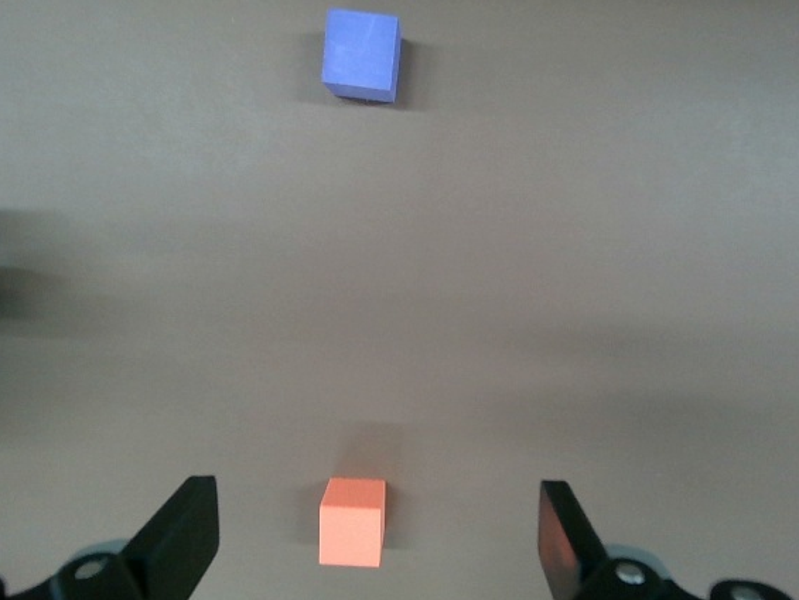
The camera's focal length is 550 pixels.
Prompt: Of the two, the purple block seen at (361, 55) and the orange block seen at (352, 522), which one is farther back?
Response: The orange block.

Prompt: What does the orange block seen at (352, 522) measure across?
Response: 0.064 m.

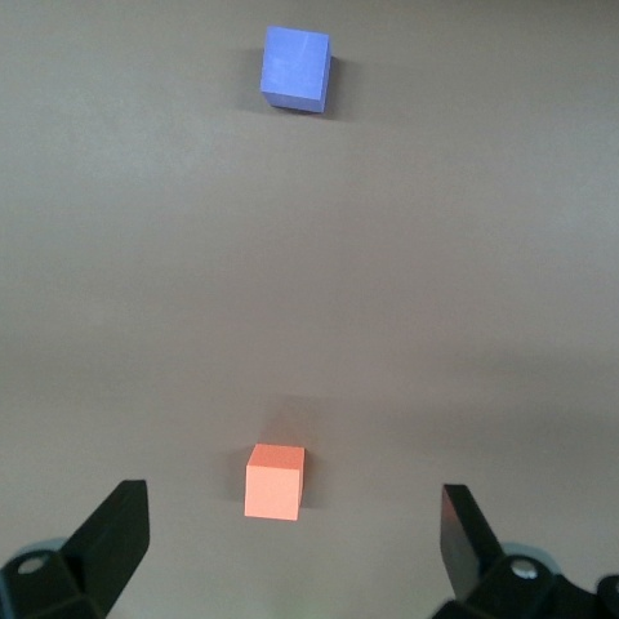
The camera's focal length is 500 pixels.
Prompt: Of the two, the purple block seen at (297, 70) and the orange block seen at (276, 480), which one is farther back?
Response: The orange block.

